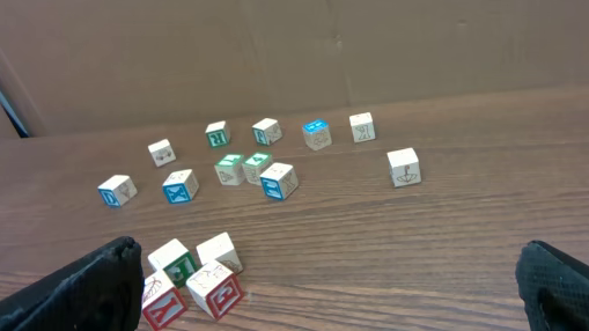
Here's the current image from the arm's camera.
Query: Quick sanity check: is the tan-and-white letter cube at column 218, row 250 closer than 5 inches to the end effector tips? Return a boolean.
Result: False
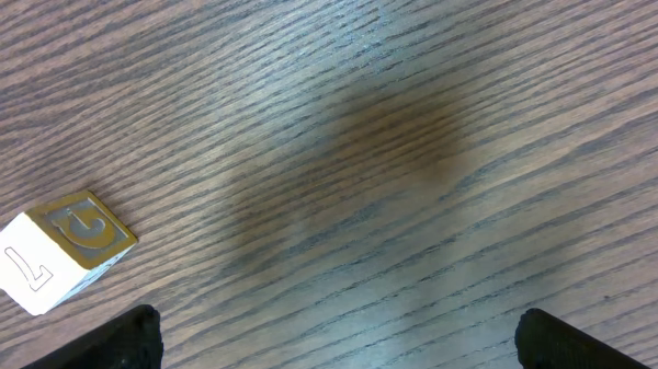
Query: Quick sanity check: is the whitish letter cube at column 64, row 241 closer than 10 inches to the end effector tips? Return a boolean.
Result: True
